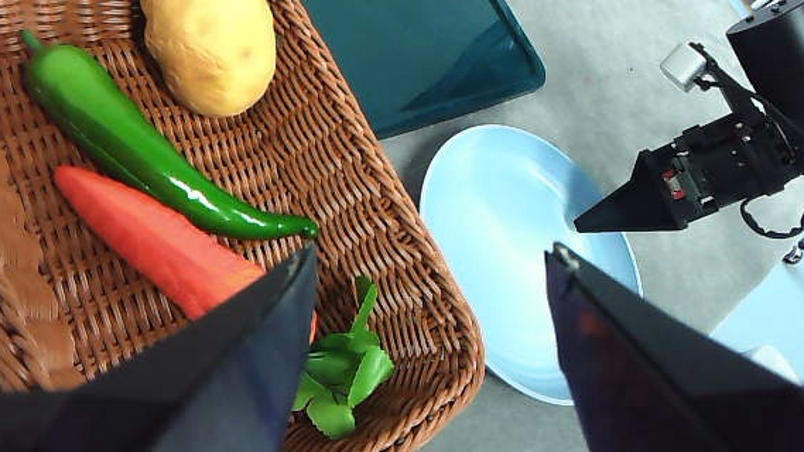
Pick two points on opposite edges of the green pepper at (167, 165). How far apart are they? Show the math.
True span ≈ 13.9 cm
Endpoints: (28, 61), (265, 238)
Apparent span = √((265 − 28)² + (238 − 61)²) = 296 px
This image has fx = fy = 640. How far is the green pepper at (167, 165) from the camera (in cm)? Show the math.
Distance = focal length × true span ÷ apparent span = 640 × 13.9 ÷ 296 = 30.1 cm
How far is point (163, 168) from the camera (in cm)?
30.8
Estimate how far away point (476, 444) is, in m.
0.374
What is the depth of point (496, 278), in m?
0.441
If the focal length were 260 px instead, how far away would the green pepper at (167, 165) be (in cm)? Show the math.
Distance = focal length × true span ÷ apparent span = 260 × 13.9 ÷ 296 = 12.2 cm
